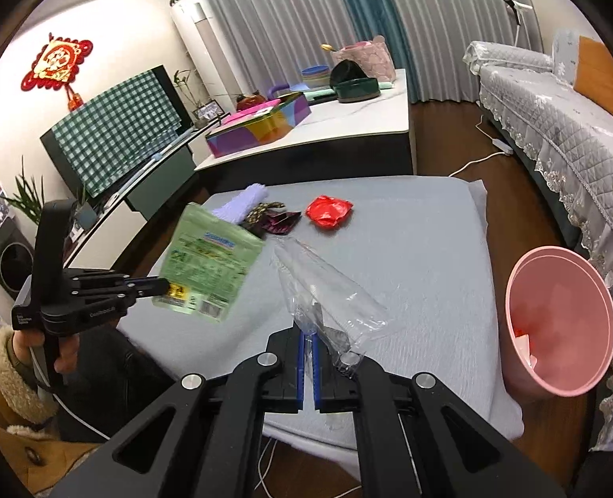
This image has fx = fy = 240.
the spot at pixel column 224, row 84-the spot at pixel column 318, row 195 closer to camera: The spot at pixel column 318, row 195
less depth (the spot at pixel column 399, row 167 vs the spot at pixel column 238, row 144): The spot at pixel column 399, row 167
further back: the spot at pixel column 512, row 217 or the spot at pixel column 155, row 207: The spot at pixel column 155, row 207
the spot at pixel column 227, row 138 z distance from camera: 56.9 centimeters
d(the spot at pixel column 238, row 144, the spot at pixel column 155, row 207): 107.0 centimeters
